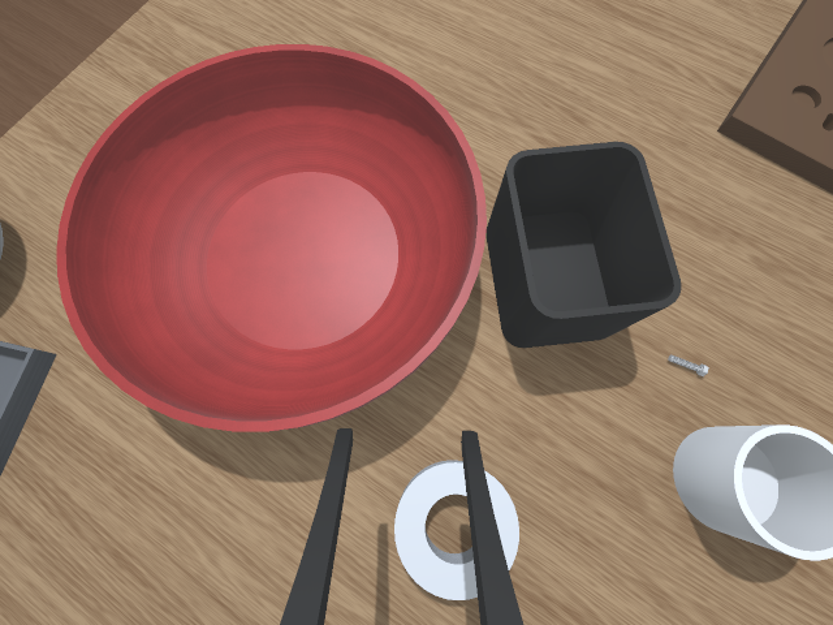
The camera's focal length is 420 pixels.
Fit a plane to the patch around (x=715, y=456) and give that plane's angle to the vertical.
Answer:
Roughly 0 degrees
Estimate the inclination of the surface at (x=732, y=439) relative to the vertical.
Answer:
Roughly 0 degrees
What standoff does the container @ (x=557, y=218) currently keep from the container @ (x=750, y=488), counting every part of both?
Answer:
Roughly 3 inches
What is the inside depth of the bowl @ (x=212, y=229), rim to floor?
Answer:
Roughly 2 inches
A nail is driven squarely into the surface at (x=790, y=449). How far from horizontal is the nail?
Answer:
Roughly 0 degrees
